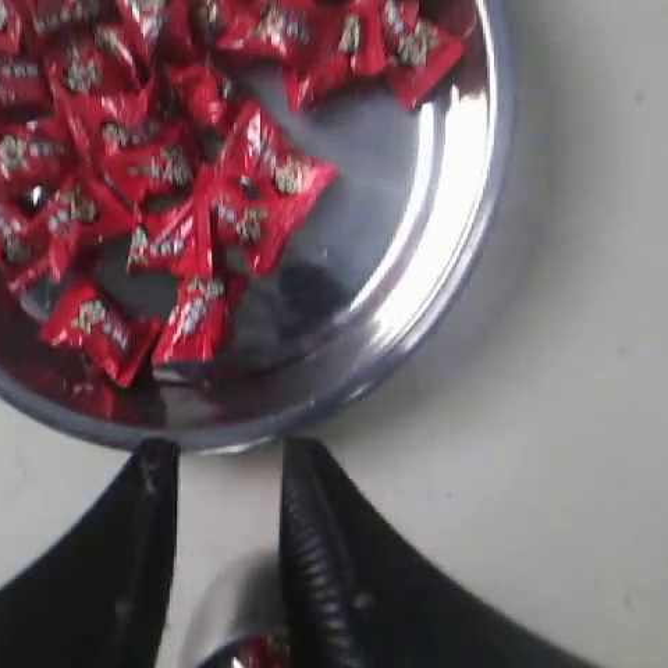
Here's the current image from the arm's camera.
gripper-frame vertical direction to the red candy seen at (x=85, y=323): down
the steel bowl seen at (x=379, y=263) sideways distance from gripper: 6 cm to the right
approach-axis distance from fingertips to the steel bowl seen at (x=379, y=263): 15 cm
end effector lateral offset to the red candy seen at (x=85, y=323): 6 cm to the left
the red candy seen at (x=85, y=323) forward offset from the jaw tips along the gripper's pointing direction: 15 cm
